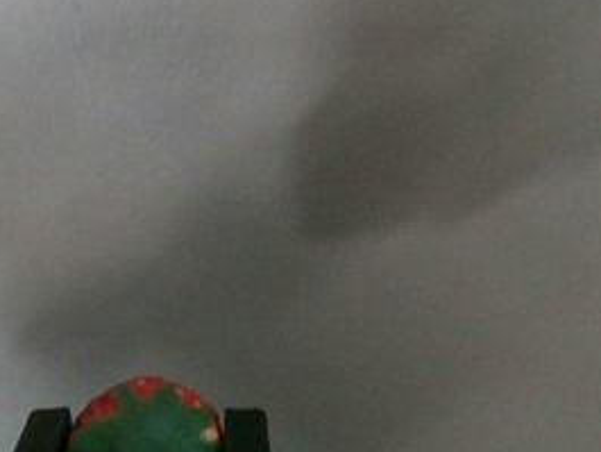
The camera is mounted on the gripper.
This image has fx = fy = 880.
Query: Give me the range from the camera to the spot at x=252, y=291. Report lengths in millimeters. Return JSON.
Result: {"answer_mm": 243}
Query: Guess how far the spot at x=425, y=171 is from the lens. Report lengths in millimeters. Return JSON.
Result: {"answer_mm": 217}
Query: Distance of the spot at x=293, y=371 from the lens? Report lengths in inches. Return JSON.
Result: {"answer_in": 10.0}
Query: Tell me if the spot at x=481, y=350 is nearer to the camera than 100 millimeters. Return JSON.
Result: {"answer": false}
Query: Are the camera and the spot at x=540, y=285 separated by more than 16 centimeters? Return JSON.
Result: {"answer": true}
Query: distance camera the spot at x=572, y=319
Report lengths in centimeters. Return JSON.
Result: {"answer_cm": 23.0}
